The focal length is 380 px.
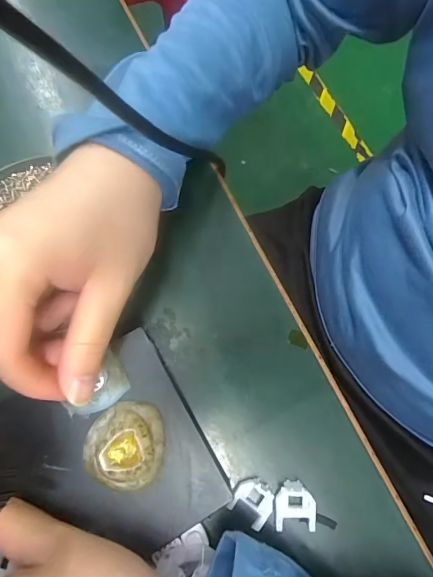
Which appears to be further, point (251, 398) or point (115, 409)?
point (251, 398)

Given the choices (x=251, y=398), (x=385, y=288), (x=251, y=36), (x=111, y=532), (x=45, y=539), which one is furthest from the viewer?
(x=251, y=398)

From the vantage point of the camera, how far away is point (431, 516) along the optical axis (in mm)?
363

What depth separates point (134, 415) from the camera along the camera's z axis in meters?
0.193

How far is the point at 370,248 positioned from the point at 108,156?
23.4cm

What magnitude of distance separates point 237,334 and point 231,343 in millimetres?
12

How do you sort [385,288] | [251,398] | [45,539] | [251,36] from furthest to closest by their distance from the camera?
[251,398]
[385,288]
[251,36]
[45,539]

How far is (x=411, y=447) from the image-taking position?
1.202ft

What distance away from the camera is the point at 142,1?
119.8 centimetres

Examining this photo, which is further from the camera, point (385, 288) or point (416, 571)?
point (385, 288)

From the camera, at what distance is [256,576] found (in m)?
0.154

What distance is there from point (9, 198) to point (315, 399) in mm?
300

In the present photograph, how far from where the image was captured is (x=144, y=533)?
186 mm

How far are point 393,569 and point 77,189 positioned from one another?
10.23 inches

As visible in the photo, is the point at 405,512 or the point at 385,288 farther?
the point at 385,288

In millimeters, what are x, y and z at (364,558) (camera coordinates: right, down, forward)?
(83, 151, 210)

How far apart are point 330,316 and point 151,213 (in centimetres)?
25.2

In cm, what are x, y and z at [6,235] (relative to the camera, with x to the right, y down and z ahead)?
(-8.3, -2.1, 14.9)

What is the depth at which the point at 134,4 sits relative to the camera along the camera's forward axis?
1173mm

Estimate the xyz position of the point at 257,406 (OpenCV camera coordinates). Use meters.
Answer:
(0.038, 0.108, 0.345)

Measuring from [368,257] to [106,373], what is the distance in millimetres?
235

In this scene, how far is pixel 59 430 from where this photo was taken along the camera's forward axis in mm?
220

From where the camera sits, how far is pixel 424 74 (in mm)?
244
